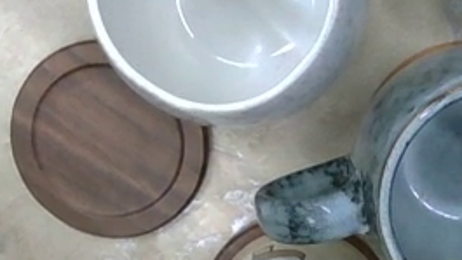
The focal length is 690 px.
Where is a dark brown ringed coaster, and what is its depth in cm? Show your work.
Pixel: (105, 136)
Edge pixels: (21, 88), (181, 211)
Size in the image = √((181 - 21)² + (211 - 88)²) = 202 px
True size ≈ 8.9 cm
Depth = focal length · true size / size in the image = 690 · 8.9 / 202 = 30.4 cm
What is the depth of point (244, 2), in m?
0.283
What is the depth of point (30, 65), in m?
0.305
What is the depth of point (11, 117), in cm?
31.1
